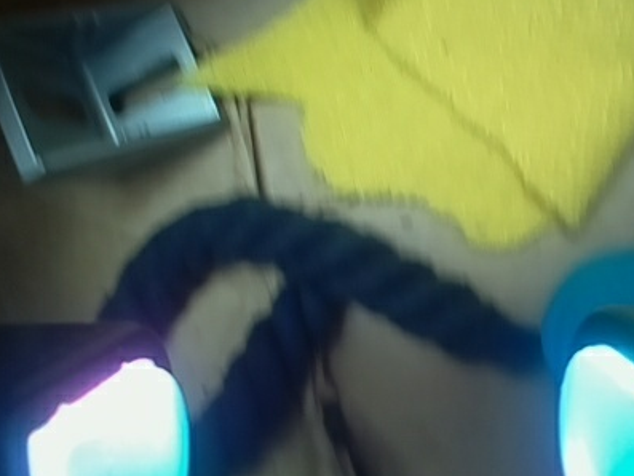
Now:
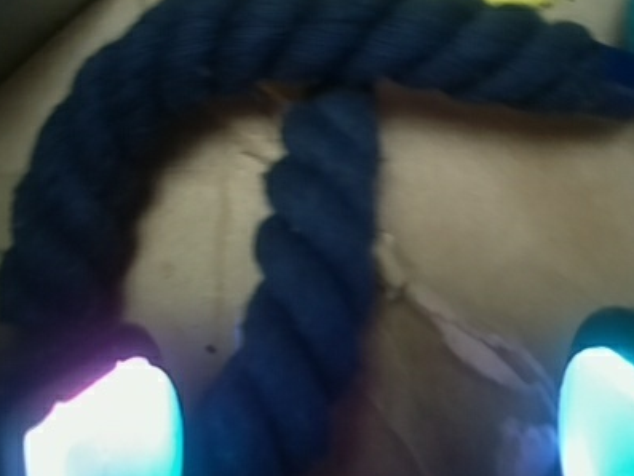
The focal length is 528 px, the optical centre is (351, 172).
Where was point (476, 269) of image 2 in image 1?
[384, 414]
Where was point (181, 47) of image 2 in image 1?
[230, 230]
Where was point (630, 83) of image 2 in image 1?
[513, 353]
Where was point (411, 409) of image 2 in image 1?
out of view
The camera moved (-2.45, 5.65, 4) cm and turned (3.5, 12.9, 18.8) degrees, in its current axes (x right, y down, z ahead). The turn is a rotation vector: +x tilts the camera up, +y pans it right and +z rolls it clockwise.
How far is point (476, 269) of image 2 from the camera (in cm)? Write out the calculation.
In image 1: (384, 414)
Lens distortion: small
Without the rotation = (384, 414) rotated by (-3.5, -12.9, -18.8) degrees = (350, 447)
Disparity in y = 447 - 269 = 178 px
Pixels from centre = 447 - 172 = 275 px
Depth = (focal length * move down - pixels from centre * move ahead) / disparity = (528 * 5.65 - 275 * 4) / 178 = (2983.2 - 1100) / 178 = 1883.2 / 178 = 10.6 cm
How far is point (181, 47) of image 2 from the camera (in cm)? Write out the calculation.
In image 1: (230, 230)
Lens distortion: small
Without the rotation = (230, 230) rotated by (-3.5, -12.9, -18.8) degrees = (130, 328)
Disparity in y = 328 - 47 = 281 px
Pixels from centre = 328 - 172 = 156 px
Depth = (focal length * move down - pixels from centre * move ahead) / disparity = (528 * 5.65 - 156 * 4) / 281 = (2983.2 - 624) / 281 = 2359.2 / 281 = 8.4 cm
